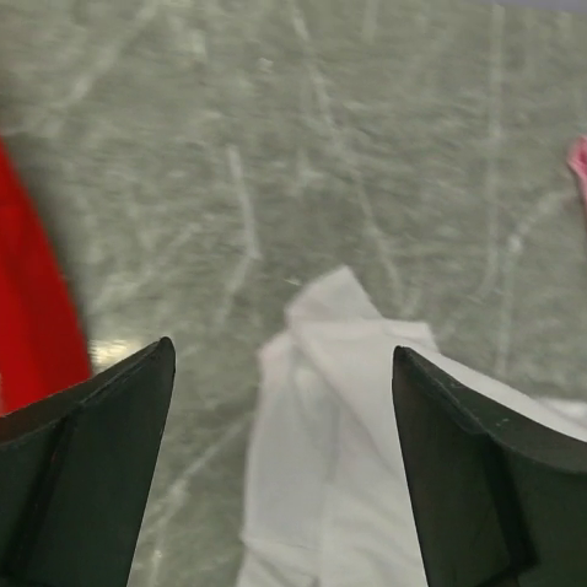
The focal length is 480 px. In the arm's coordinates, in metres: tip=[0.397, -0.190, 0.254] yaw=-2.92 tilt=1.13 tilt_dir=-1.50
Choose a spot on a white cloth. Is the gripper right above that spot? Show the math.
White cloth: at (329, 524)
Where the gripper would land: (202, 384)
Error right in the image: about 0.104 m
Error up in the image: about -0.107 m
Image right, in the arm's axes = (cos(yaw), sin(yaw)) = (cos(-2.92), sin(-2.92)) = (-0.976, -0.220)
Image up, in the arm's axes = (-sin(yaw), cos(yaw)) = (0.220, -0.976)
Move = error right * image right + error up * image up = 0.104 * (-0.976, -0.220) + (-0.107) * (0.220, -0.976) = (-0.125, 0.082) m
New position = tip + move = (0.397, -0.190) + (-0.125, 0.082) = (0.272, -0.108) m
Length of the move = sqrt((-0.125)^2 + 0.082^2) = 0.149 m
Lined up (within 0.02 m)? 0.149 >= 0.02, so no
